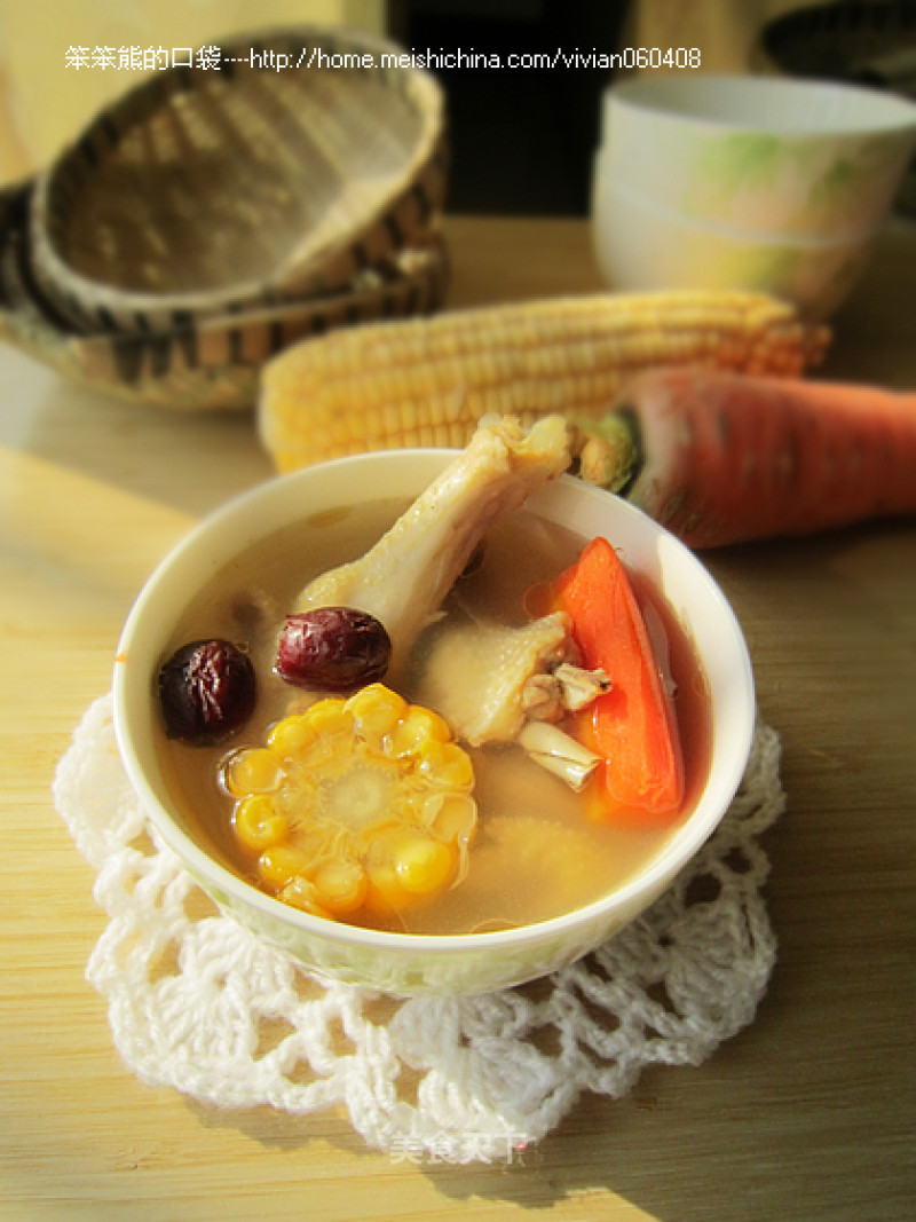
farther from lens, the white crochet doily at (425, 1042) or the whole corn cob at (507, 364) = whole corn cob
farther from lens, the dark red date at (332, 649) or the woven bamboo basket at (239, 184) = woven bamboo basket
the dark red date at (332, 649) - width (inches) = 0.6
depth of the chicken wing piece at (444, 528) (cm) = 22.9
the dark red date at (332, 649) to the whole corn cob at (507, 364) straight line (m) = 0.090
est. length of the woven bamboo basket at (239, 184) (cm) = 16.4
